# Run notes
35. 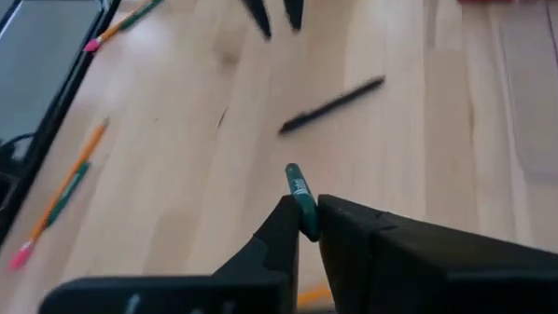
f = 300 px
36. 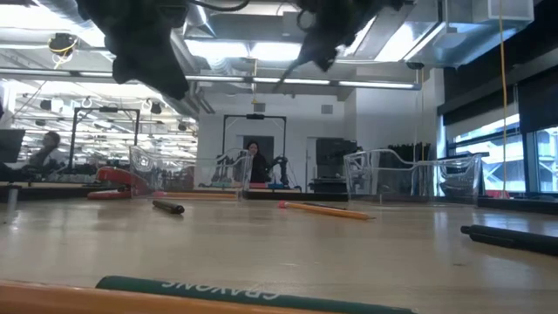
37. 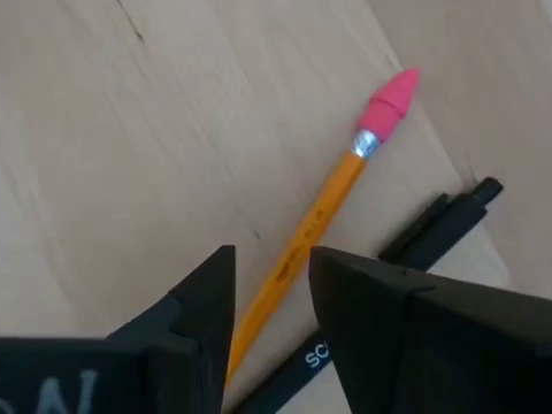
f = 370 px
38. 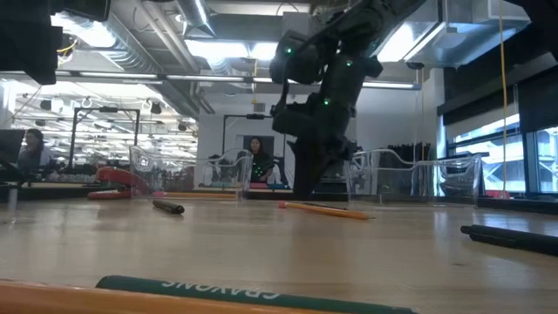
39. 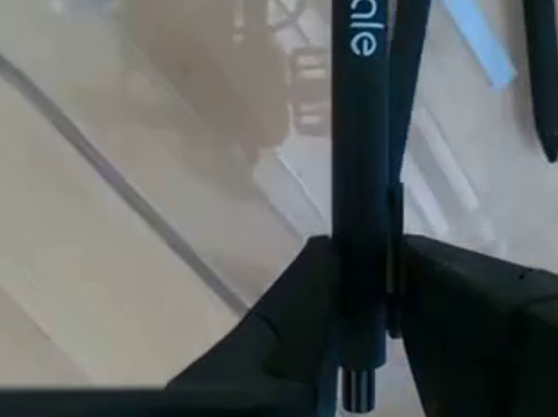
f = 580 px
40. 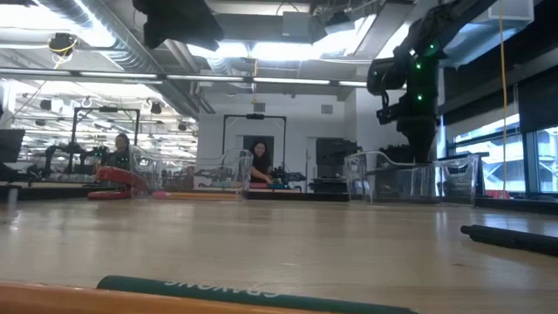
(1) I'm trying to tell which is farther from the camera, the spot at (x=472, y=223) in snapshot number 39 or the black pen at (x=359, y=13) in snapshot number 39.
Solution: spot at (x=472, y=223) in snapshot number 39
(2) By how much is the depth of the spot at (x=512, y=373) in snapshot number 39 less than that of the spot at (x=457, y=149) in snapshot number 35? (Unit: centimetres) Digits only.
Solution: 25.6
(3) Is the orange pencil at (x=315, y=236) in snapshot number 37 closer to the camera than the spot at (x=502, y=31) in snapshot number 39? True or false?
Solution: True
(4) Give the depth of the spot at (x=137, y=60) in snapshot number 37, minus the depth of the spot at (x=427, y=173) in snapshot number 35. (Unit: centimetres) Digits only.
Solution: -18.9
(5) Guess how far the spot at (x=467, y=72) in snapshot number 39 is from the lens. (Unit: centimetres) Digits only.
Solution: 17.5
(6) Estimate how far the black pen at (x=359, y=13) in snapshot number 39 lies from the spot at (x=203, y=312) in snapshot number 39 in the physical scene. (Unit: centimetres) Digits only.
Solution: 12.8
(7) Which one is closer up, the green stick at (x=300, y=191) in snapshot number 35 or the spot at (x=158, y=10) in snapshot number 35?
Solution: green stick at (x=300, y=191) in snapshot number 35
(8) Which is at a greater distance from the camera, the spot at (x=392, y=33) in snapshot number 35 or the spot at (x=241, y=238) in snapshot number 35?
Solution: spot at (x=392, y=33) in snapshot number 35
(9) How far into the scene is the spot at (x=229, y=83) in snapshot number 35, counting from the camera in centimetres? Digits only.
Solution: 39.7
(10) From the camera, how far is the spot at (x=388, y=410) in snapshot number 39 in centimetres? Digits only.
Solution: 22.3
